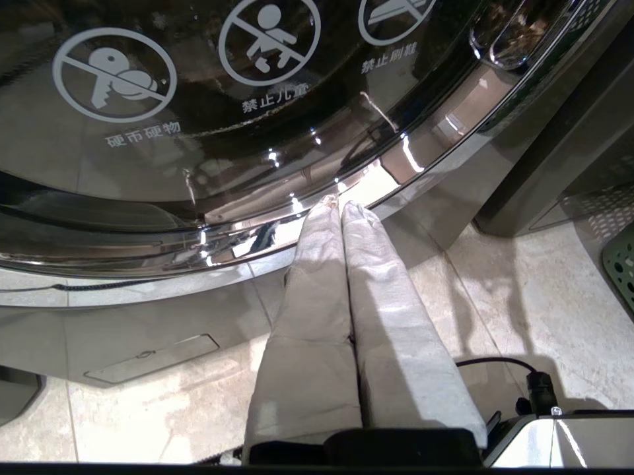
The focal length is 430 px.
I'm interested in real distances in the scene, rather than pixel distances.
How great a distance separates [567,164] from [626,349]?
36.2 cm

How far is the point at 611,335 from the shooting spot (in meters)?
0.733

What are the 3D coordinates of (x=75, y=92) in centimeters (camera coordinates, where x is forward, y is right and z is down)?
(19.6, -11.2, -6.7)

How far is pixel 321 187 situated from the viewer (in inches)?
14.12

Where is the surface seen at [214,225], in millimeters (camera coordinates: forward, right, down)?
(344, -83, -9)

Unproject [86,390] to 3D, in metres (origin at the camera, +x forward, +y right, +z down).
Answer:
(0.655, -0.360, 0.238)

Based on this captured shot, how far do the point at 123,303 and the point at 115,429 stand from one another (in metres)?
0.389

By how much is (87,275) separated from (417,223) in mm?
378

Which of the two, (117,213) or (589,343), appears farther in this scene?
(589,343)

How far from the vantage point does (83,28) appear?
0.173m

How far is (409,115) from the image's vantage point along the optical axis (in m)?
0.339

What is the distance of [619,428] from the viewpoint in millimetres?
439

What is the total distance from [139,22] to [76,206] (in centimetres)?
13.3

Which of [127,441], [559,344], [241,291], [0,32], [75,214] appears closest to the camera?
[0,32]

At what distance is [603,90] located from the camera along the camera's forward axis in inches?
18.55

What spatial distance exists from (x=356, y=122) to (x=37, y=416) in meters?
0.662

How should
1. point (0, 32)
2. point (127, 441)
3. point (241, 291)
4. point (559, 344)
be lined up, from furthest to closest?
point (559, 344)
point (127, 441)
point (241, 291)
point (0, 32)

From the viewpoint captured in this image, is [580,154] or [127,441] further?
[127,441]

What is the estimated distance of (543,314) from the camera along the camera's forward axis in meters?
0.743

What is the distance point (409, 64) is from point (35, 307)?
31.9cm

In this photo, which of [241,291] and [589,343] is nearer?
[241,291]

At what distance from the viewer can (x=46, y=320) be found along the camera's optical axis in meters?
0.358

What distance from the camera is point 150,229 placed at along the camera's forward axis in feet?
1.040
